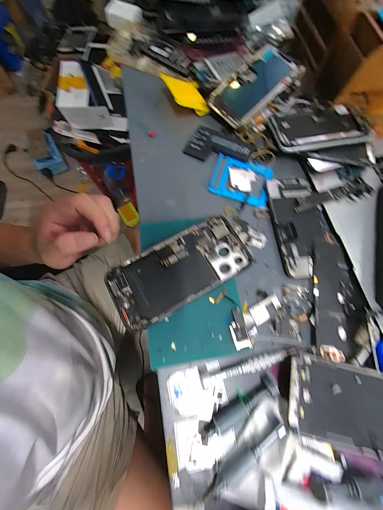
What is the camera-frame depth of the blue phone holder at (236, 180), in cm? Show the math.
Edges: (209, 180), (267, 197)
True span parallel to the image plane ≈ 8.6 cm
Span in pixels = √((267 - 209)² + (197 - 180)²) = 60 px
Focal length ≈ 200 px
Distance from the camera = focal length × true span / span in pixels = 200 × 8.6 / 60 = 28.7 cm
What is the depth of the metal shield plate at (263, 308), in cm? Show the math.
Edges: (251, 318), (279, 301)
True span parallel to the image plane ≈ 3.9 cm
Span in pixels = √((279 - 251)² + (318 - 301)²) = 33 px
Distance from the camera = focal length × true span / span in pixels = 200 × 3.9 / 33 = 23.6 cm
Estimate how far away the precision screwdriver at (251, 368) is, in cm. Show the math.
Edges: (202, 382), (313, 348)
True span parallel to the image plane ≈ 12.6 cm
Span in pixels = √((313 - 202)² + (382 - 348)²) = 116 px
Distance from the camera = focal length × true span / span in pixels = 200 × 12.6 / 116 = 21.7 cm
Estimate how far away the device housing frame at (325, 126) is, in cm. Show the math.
Edges: (271, 136), (365, 119)
True span parallel to the image plane ≈ 14.1 cm
Span in pixels = √((365 - 271)² + (136 - 119)²) = 96 px
Distance from the camera = focal length × true span / span in pixels = 200 × 14.1 / 96 = 29.4 cm
